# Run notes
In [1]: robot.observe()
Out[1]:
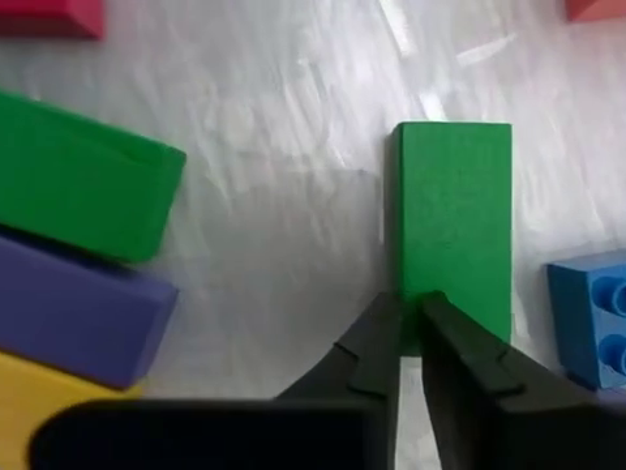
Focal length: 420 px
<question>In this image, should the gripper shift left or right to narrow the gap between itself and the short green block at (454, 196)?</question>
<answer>right</answer>
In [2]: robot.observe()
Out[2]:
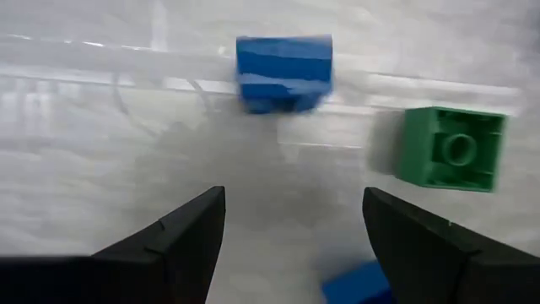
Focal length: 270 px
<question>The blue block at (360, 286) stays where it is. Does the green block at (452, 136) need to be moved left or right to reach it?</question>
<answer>left</answer>
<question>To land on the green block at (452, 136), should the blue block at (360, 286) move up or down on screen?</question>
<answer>up</answer>
